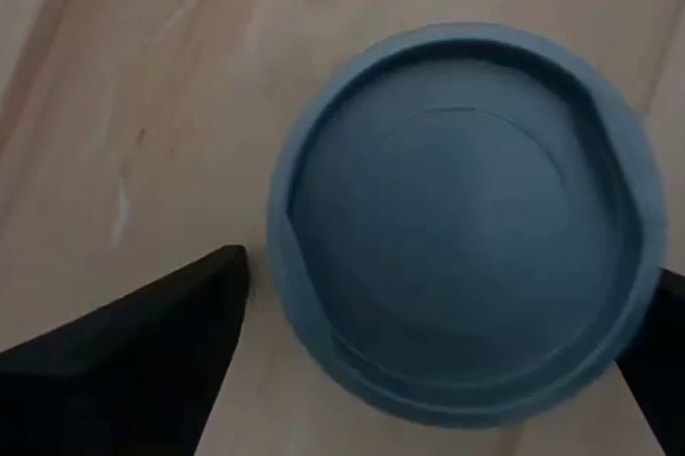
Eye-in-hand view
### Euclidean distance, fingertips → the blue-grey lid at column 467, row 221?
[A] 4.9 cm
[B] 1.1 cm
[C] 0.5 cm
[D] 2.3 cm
D

